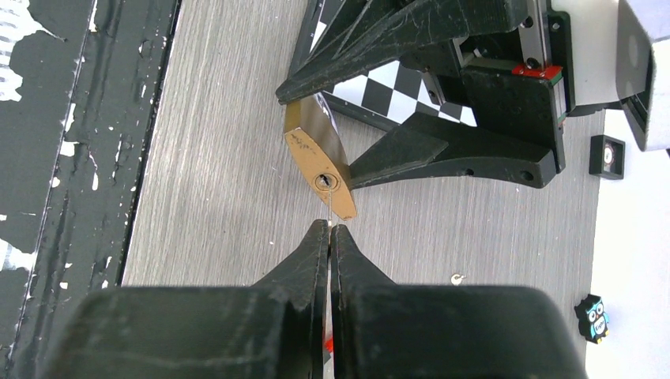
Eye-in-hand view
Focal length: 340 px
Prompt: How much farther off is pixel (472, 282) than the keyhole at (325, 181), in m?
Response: 0.292

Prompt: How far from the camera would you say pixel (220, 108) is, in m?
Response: 0.338

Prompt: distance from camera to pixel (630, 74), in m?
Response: 0.126

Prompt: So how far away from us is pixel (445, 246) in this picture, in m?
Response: 0.455

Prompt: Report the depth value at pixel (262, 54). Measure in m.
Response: 0.357

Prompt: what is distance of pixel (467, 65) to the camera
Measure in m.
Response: 0.181

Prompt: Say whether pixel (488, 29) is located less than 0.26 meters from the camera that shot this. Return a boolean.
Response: true

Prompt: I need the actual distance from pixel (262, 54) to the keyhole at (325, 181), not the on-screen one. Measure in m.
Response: 0.235

